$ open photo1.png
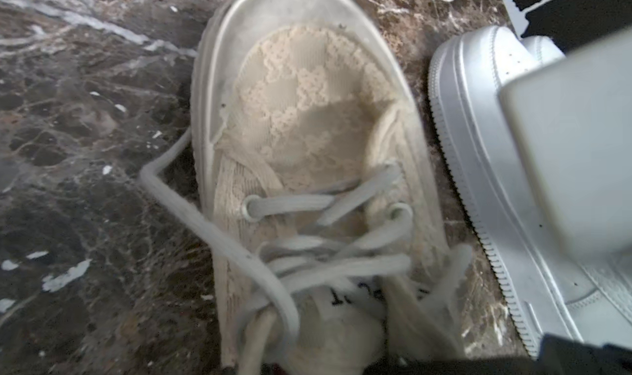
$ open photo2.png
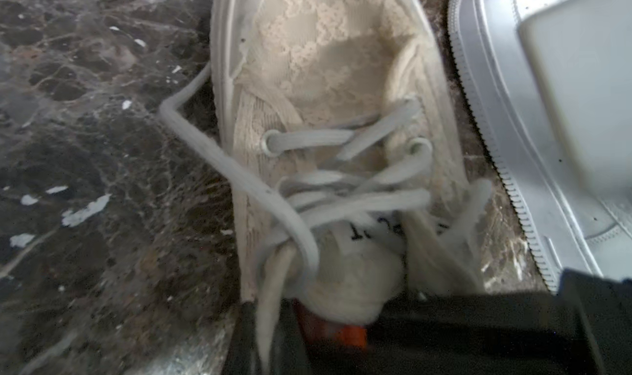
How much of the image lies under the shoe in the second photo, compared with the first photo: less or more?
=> More
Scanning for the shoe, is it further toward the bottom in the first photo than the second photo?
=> Yes
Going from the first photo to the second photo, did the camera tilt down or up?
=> Down
